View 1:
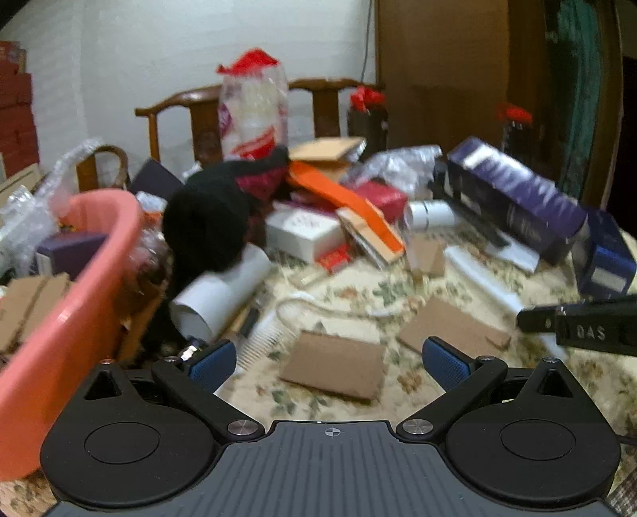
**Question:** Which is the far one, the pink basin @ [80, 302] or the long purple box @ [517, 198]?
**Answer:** The long purple box

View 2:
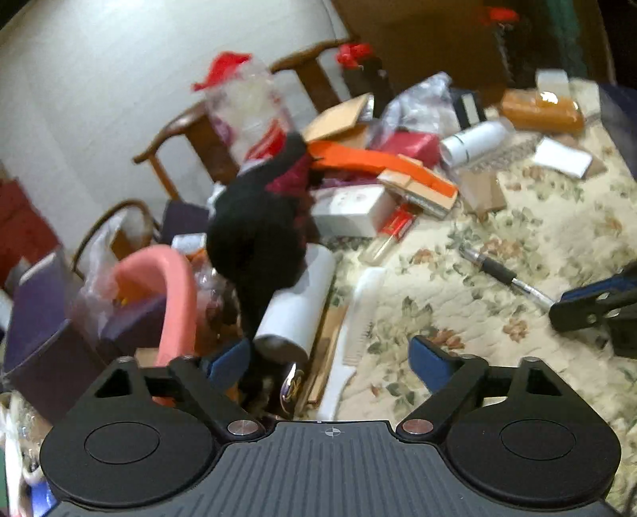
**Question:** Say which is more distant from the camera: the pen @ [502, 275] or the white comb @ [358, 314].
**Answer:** The white comb

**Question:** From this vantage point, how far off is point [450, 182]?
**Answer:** Roughly 11.2in

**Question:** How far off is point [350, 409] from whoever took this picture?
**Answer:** Roughly 7.0in

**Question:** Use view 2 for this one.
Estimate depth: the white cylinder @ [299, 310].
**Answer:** Roughly 8.3in

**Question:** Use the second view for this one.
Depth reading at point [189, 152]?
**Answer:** Roughly 44.6in

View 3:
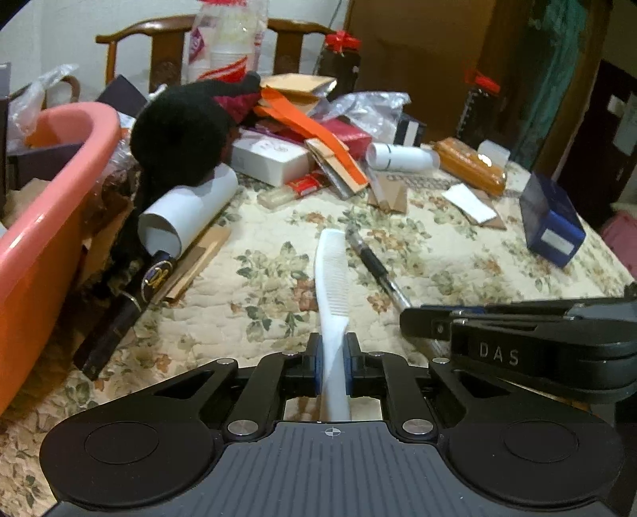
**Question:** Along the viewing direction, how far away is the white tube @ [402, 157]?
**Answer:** Roughly 14.0in

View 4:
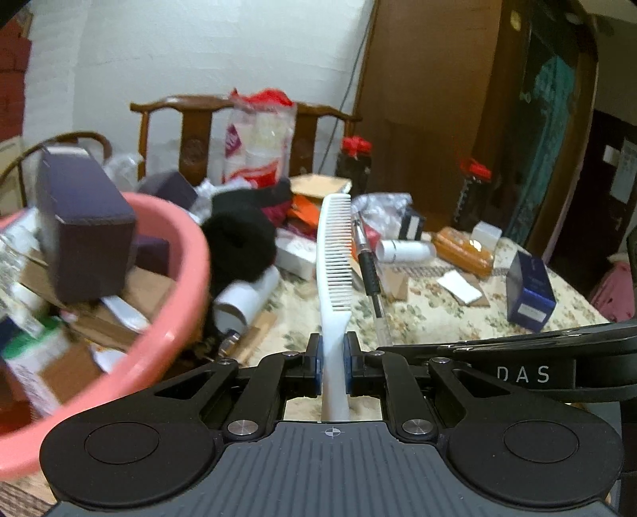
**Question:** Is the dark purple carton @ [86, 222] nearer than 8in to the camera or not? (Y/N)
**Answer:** Y

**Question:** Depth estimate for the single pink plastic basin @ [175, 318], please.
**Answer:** Roughly 6.0in

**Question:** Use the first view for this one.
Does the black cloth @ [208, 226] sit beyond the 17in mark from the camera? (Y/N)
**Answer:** N

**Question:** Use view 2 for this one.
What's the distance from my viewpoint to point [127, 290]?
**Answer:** Roughly 10.6in

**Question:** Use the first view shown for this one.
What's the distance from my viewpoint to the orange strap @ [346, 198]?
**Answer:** Roughly 12.7in

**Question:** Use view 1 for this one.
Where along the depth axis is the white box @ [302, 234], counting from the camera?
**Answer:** Roughly 11.7in

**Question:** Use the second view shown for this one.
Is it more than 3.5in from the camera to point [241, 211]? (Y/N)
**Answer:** Y

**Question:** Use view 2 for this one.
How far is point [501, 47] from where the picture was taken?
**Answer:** Roughly 14.5in

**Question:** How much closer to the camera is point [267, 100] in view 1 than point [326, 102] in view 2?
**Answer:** 26.4in

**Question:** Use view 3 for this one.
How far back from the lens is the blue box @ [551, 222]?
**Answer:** Roughly 10.7in

